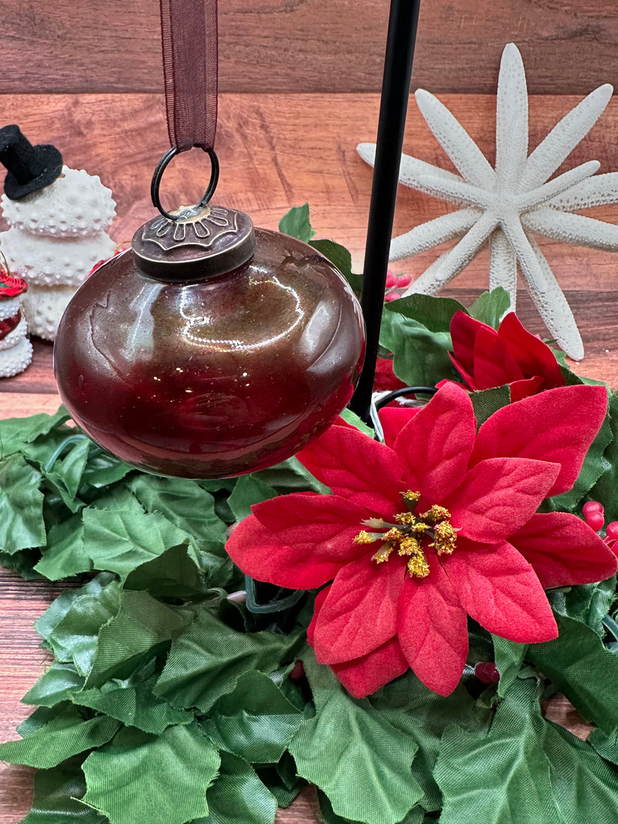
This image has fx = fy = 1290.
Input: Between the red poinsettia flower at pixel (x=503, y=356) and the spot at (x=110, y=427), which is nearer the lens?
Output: the spot at (x=110, y=427)
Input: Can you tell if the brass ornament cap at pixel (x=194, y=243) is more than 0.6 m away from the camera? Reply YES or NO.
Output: NO
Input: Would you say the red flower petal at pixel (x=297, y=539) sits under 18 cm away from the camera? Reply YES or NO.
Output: NO
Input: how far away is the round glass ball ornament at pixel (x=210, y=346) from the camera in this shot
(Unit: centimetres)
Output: 29.2 cm
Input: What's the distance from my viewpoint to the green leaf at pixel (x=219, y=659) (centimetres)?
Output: 38.6 cm
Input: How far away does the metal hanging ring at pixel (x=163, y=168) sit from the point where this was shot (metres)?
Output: 0.301 m
